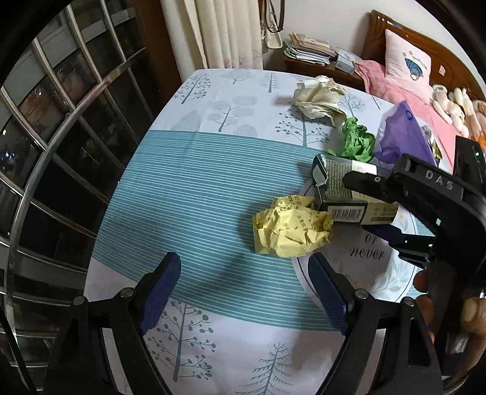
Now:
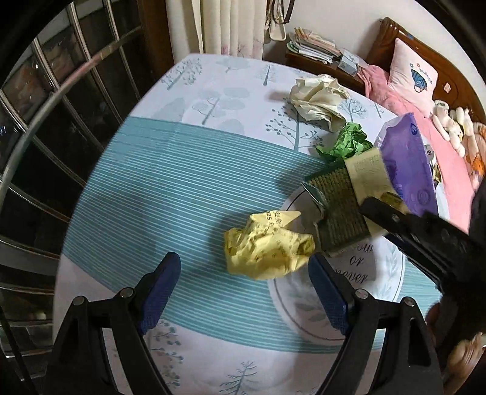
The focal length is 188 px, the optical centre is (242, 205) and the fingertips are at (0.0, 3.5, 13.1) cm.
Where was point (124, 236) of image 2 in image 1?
[155, 234]
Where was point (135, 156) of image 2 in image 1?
[158, 163]
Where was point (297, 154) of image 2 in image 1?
[307, 149]
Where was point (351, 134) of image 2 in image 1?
[355, 131]
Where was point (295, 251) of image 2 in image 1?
[316, 227]
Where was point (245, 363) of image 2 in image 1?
[277, 346]
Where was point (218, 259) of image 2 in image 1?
[246, 245]
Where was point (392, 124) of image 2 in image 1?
[390, 114]
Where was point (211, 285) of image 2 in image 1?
[240, 269]
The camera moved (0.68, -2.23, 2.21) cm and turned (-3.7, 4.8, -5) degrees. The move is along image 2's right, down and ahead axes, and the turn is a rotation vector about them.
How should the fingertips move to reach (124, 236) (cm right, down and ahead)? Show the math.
Match in image 1: (155, 234)
Lens distortion: too large to triangulate
Estimated depth ≈ 17.2 cm
Right of the camera ≈ -12.8 cm
Down from the camera ≈ 3.4 cm
From the fingertips = (right, down, depth) - fingertips = (-12.8, 3.4, 17.2) - (0.0, 3.5, 13.1) = (-12.8, -0.1, 4.1) cm
Would the fingertips close on that exact spot? no
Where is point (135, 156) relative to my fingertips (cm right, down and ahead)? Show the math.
Match in image 1: (158, 163)
Lens distortion: too large to triangulate
Estimated depth ≈ 20.7 cm
Right of the camera ≈ -13.8 cm
Down from the camera ≈ -6.3 cm
From the fingertips = (right, down, depth) - fingertips = (-13.8, -6.3, 20.7) - (0.0, 3.5, 13.1) = (-13.8, -9.8, 7.6) cm
Would the fingertips close on that exact spot? no
